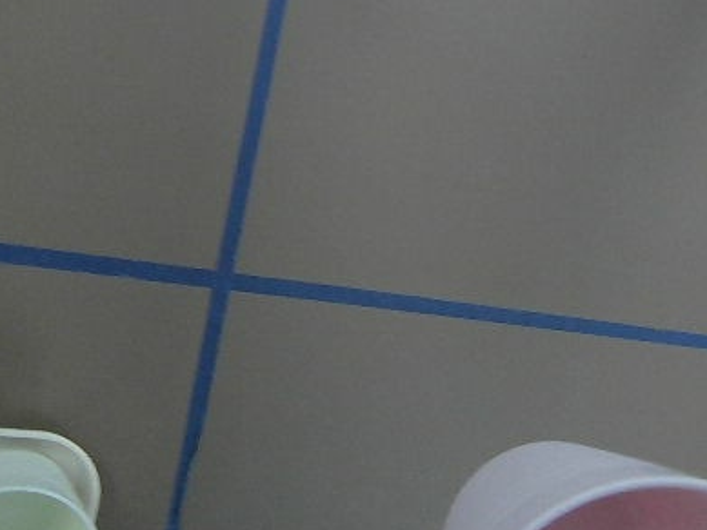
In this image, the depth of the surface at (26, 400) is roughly 17 inches.
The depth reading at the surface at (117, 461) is 18 inches.
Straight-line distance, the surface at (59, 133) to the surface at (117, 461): 7 inches.
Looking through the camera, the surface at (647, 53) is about 22 inches away.
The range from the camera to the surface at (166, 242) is 18 inches.
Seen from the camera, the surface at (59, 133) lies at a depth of 17 inches.
